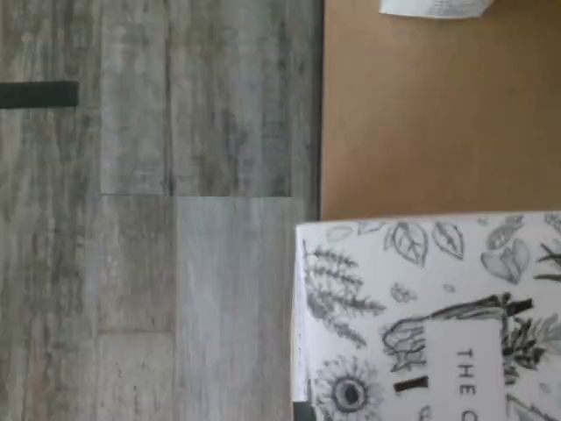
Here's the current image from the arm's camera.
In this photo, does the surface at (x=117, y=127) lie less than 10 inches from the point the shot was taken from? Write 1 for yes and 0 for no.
0

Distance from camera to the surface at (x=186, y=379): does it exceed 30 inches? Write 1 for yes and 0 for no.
0

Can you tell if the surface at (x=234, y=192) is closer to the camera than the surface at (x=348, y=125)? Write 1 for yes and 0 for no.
0

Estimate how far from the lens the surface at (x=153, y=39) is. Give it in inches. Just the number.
15.0

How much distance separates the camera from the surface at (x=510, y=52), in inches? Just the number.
12.1

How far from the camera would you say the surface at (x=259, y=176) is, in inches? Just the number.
14.9

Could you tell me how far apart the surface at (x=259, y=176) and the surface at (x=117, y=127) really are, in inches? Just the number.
4.2

